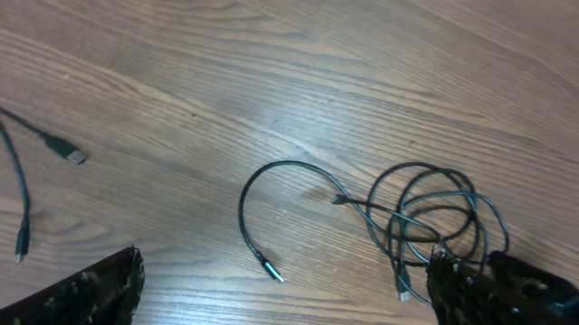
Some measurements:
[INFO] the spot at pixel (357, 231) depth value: 14.3 inches.
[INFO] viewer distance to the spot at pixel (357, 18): 13.9 inches.
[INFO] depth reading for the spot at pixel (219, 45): 12.9 inches.
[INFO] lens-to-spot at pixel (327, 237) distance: 14.1 inches.
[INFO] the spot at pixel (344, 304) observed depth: 14.4 inches.
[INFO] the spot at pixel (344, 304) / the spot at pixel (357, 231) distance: 3.7 inches.
